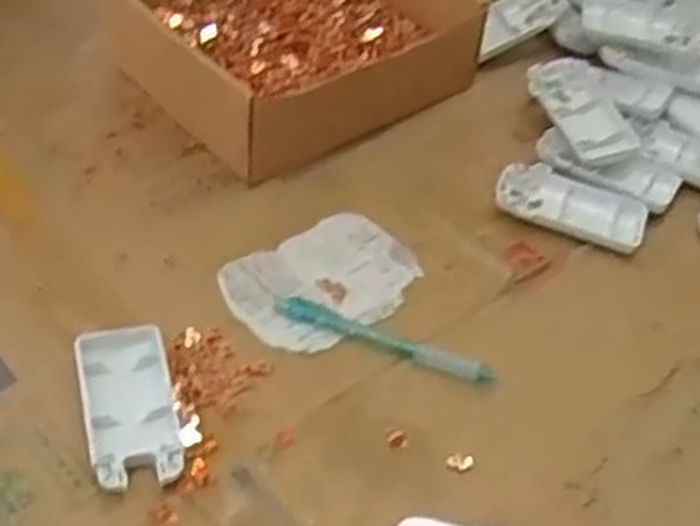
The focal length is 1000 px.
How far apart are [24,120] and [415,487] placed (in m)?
0.36

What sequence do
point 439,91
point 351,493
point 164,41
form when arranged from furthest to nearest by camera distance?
point 439,91 > point 164,41 > point 351,493

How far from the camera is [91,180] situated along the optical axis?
2.056 feet

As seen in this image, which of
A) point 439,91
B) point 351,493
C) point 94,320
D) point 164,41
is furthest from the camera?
point 439,91

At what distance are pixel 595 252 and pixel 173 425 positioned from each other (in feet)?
0.95

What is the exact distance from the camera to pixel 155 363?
0.53 meters

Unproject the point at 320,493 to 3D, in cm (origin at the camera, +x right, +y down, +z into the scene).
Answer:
(-1.4, 11.4, 49.3)

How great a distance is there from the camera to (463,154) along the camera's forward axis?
685 millimetres

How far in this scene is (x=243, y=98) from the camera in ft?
1.98

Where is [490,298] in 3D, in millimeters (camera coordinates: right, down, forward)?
(83, 21, 598)

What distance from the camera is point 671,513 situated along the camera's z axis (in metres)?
0.51

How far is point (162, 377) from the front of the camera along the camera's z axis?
520 millimetres

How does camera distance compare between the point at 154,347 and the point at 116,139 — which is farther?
the point at 116,139

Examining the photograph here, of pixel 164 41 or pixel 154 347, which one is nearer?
pixel 154 347

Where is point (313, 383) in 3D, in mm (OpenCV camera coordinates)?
(-20, 65, 534)

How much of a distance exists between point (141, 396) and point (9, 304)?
0.10 meters

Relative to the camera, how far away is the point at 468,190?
661 mm

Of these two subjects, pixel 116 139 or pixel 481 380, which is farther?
pixel 116 139

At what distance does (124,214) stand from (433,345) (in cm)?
20.5

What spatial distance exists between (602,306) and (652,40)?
0.827 feet

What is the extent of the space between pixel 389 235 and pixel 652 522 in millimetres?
226

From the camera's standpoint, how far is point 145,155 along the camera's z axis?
0.65 meters

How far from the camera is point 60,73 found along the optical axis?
697 mm
